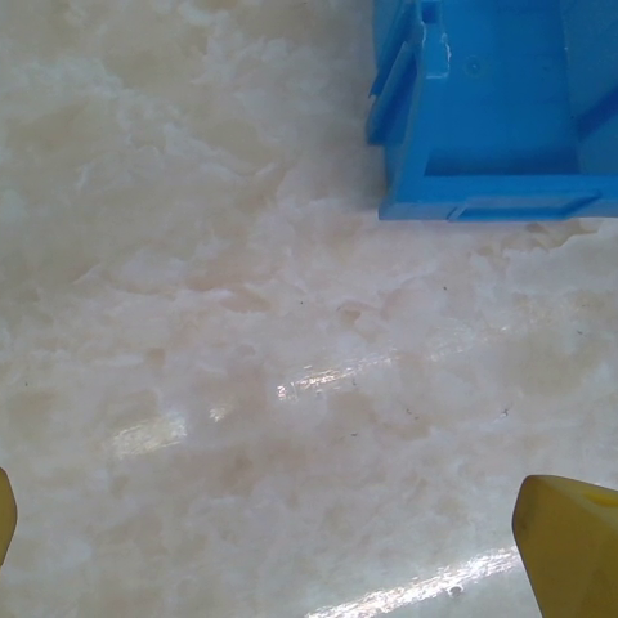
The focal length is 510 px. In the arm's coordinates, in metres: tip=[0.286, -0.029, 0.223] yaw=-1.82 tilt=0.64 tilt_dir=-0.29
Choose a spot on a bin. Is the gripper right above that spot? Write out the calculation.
Bin: at (501, 116)
Where the gripper would land: (251, 436)
Gap right in the image ≈ 0.164 m
Gap up in the image ≈ 0.209 m
Image right, in the arm's axes = (cos(yaw), sin(yaw)) = (cos(-1.82), sin(-1.82)) = (-0.247, -0.969)
Image up, in the arm's axes = (-sin(yaw), cos(yaw)) = (0.969, -0.247)
Move = gap right · image right + gap up · image up = 0.164 · (-0.247, -0.969) + 0.209 · (0.969, -0.247) = (0.162, -0.211) m
New position = tip + move = (0.286, -0.029) + (0.162, -0.211) = (0.448, -0.240) m
Length of the move = √(0.162² + (-0.211)²) = 0.266 m
Lined up (within 0.02 m)? 0.266 ≥ 0.02, so no
